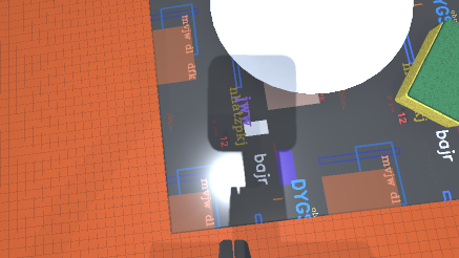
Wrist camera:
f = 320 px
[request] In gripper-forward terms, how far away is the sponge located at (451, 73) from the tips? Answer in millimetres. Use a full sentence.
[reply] For the fingertips to be even with the sponge located at (451, 73), the arm must advance 200 millimetres.
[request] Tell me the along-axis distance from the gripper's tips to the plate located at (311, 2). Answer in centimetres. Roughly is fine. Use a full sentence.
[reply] Looking down the gripper's axis, the fingertips are behind the plate located at (311, 2) by 29 centimetres.
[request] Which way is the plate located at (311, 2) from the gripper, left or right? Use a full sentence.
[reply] Aligning the TCP with the plate located at (311, 2) requires a shift to the right.
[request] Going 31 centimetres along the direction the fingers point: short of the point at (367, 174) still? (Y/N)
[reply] N.
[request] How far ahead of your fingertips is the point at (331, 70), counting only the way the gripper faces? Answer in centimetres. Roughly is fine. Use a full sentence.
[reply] To be level with the point at (331, 70), the gripper must still advance 23 centimetres.
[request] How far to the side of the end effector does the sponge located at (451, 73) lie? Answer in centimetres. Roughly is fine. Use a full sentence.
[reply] Relative to the jaws, the side-to-side position of the sponge located at (451, 73) is 23 centimetres to the right.
